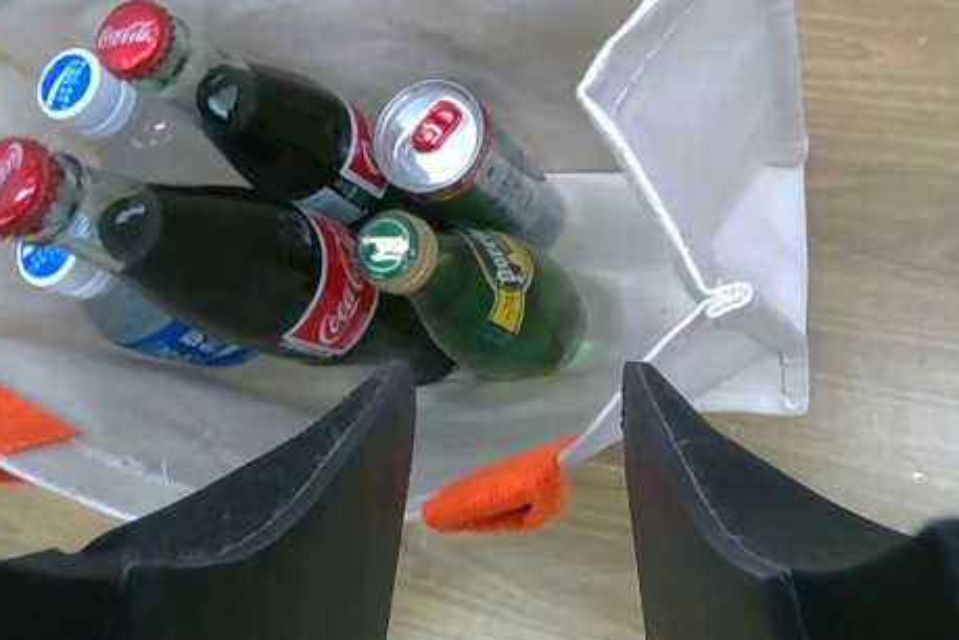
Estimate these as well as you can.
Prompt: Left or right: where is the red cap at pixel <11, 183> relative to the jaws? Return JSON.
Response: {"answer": "left"}

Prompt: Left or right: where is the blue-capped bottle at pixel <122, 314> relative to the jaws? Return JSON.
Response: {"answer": "left"}

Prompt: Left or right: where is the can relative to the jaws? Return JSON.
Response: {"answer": "left"}

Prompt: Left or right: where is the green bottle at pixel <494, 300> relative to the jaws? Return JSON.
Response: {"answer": "left"}

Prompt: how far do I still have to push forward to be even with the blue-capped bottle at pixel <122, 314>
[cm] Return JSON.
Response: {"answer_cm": 12.1}

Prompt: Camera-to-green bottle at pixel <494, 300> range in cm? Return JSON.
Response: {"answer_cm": 34.2}

